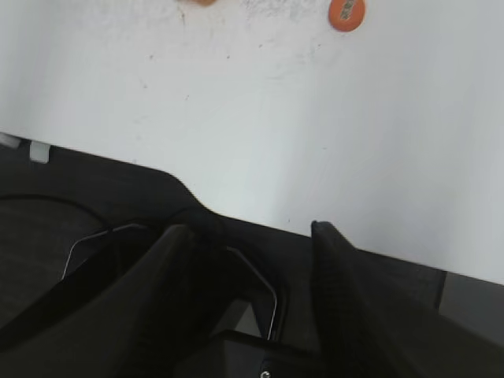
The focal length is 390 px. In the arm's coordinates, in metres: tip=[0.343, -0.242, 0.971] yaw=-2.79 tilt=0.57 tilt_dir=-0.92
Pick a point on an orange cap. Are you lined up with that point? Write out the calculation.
Orange cap: pixel (345, 12)
Going straight down, the gripper lands at: (289, 233)
Error right in the picture ≈ 0.047 m
Error up in the picture ≈ 0.172 m
Picture right, in the arm's axes = (cos(yaw), sin(yaw)) = (cos(-2.79), sin(-2.79)) = (-0.939, -0.344)
Picture up, in the arm's axes = (-sin(yaw), cos(yaw)) = (0.344, -0.939)
Move = error right × picture right + error up × picture up = 0.047 × (-0.939, -0.344) + 0.172 × (0.344, -0.939) = (0.015, -0.178) m
Target = tip + move = (0.343, -0.242) + (0.015, -0.178) = (0.358, -0.420) m
Length of the move = √(0.015² + (-0.178)²) = 0.179 m
Lined up (within 0.02 m)? 0.179 ≥ 0.02, so no
